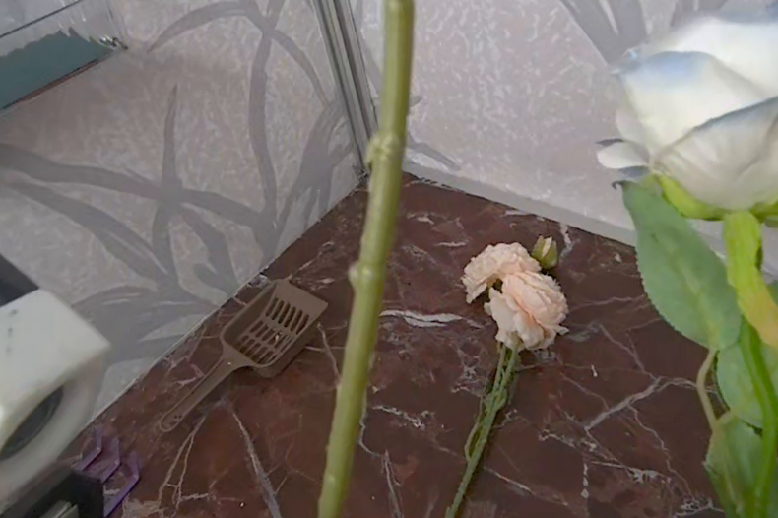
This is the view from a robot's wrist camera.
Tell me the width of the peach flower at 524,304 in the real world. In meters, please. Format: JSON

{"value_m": 0.065}

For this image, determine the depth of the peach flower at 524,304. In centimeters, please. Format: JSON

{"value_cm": 60.6}

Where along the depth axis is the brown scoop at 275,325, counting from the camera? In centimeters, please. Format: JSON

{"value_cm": 73.1}

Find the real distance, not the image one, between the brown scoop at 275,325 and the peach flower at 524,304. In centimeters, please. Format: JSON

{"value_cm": 27.3}

